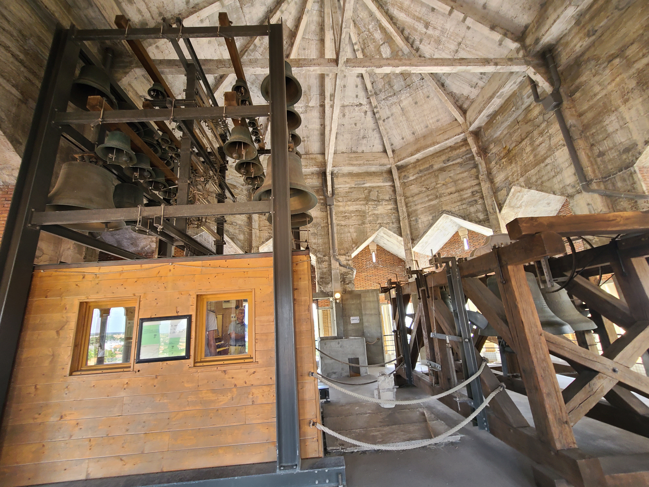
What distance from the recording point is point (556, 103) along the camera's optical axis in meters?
6.29

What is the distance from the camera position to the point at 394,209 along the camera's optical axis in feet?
35.6

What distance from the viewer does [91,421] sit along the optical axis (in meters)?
2.66

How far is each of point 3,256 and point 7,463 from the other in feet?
6.19

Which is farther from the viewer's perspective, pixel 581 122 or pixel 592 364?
pixel 581 122

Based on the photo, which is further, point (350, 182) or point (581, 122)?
point (350, 182)

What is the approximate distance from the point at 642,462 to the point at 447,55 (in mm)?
9244

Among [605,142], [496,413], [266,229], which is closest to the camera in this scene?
[496,413]

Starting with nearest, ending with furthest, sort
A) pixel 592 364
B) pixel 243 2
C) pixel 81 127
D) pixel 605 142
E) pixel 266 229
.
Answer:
1. pixel 592 364
2. pixel 81 127
3. pixel 605 142
4. pixel 243 2
5. pixel 266 229

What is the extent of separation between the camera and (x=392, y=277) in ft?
46.4

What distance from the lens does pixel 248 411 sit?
2.72 meters

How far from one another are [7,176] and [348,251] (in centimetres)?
852

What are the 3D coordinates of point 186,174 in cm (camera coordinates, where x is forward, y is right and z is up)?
(371, -180, 90)

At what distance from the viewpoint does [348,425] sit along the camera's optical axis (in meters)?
4.27

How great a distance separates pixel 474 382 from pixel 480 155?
778 centimetres

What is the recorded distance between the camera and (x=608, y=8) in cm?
527

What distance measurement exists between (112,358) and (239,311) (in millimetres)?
1318

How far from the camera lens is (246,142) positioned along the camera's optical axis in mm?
3705

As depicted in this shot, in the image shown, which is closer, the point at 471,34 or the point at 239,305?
the point at 239,305

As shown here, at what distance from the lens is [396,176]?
35.4ft

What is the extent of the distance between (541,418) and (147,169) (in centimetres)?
583

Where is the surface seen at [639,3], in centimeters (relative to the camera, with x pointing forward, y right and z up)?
(484, 537, 409)

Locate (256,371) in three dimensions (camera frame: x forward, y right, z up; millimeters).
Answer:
(2818, -671, -1264)
